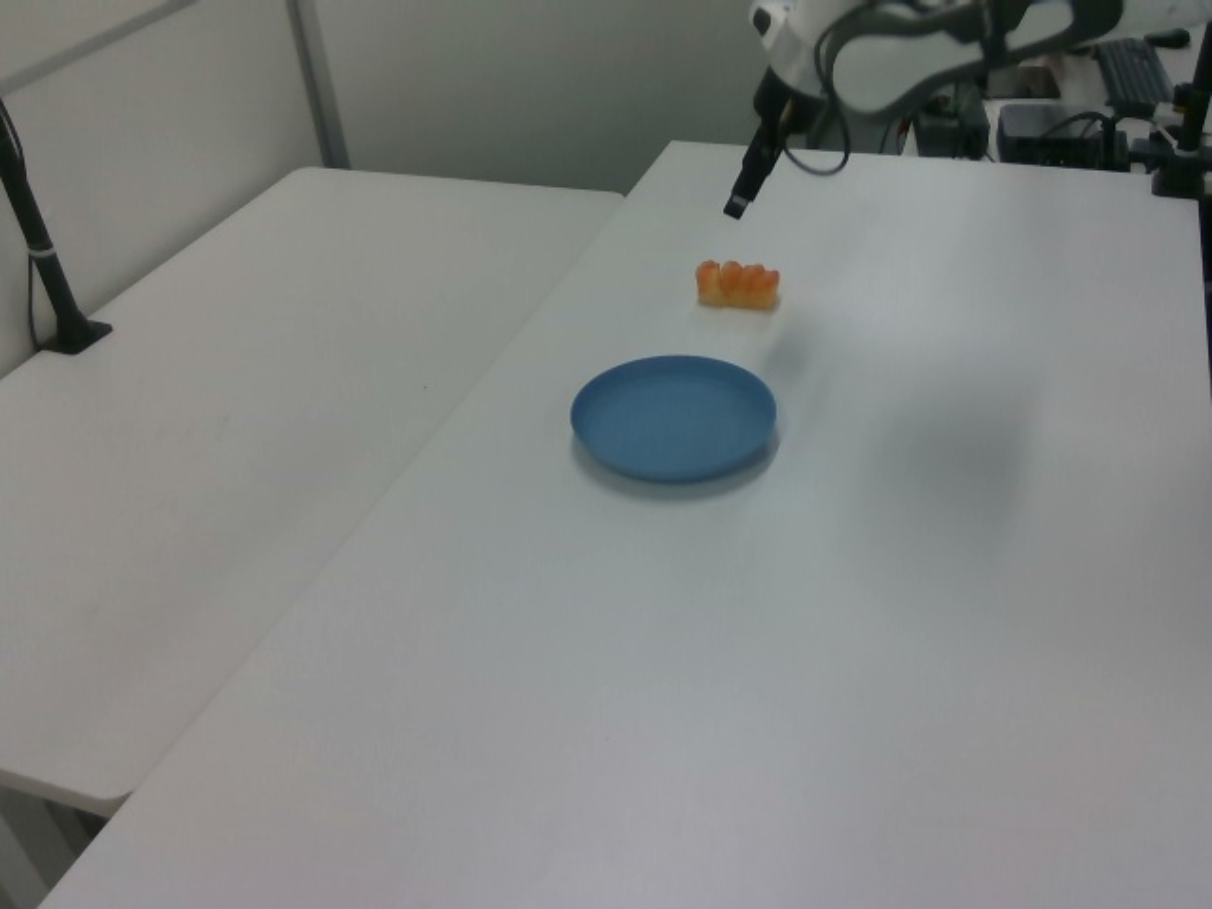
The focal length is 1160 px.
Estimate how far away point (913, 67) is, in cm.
100.5
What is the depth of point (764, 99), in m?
1.210
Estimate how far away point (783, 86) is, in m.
1.188
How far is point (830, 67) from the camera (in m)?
1.057
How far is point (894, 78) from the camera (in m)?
1.015
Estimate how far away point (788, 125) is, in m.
1.212
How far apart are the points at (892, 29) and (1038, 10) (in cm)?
12.2
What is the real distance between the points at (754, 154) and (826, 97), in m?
0.093
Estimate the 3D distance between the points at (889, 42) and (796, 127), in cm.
21.4
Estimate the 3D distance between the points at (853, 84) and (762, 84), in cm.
19.5
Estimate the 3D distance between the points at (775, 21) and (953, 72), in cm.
24.5
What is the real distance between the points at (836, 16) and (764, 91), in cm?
12.3
